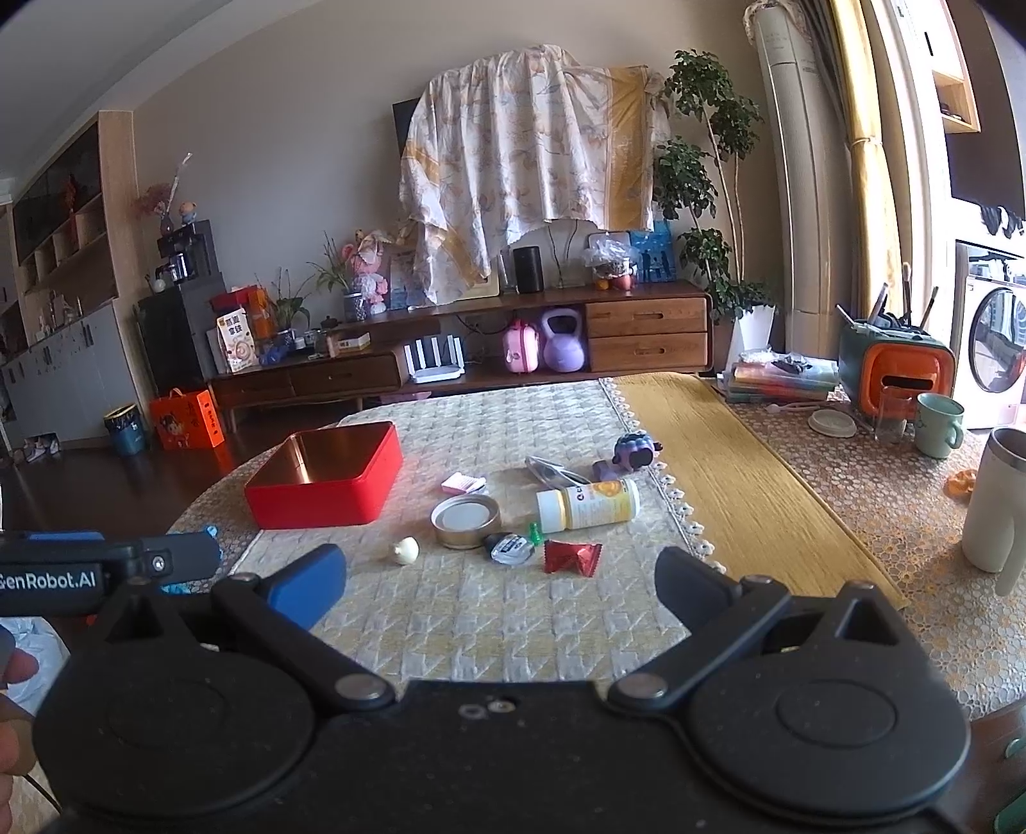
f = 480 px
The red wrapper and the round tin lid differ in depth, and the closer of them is the red wrapper.
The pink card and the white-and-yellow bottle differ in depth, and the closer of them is the white-and-yellow bottle.
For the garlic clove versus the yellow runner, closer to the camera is the garlic clove.
